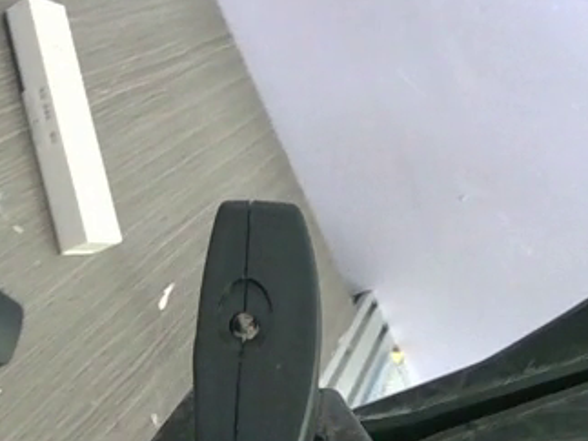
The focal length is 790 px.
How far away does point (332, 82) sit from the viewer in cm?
77.5

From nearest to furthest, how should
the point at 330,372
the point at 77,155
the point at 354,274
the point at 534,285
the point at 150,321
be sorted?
the point at 77,155
the point at 150,321
the point at 330,372
the point at 534,285
the point at 354,274

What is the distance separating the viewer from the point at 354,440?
0.343 ft

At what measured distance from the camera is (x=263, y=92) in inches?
31.30

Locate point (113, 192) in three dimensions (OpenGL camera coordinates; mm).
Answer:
(-119, 18, -519)

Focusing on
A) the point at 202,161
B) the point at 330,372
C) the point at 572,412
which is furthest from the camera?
the point at 330,372

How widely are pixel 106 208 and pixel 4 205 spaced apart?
0.061 meters

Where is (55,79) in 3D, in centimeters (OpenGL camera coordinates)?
(-14.0, 8.2, -46.7)

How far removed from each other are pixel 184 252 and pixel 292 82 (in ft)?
0.907

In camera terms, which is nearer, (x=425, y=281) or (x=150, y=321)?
(x=150, y=321)

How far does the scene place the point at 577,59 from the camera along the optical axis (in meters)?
0.711

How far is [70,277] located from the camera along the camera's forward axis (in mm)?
455

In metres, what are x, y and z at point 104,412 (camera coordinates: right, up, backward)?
(-0.110, -0.111, -0.443)

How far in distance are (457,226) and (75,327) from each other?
452 millimetres

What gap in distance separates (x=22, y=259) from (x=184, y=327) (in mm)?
144

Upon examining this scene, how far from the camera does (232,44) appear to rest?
0.756 metres

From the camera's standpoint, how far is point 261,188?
2.332 feet

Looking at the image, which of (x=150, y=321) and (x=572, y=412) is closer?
(x=572, y=412)

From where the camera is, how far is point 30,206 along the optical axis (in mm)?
447

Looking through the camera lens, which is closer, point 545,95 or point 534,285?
point 545,95

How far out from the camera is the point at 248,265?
0.291 ft

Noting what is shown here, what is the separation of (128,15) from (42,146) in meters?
0.184

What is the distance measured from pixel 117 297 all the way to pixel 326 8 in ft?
1.275
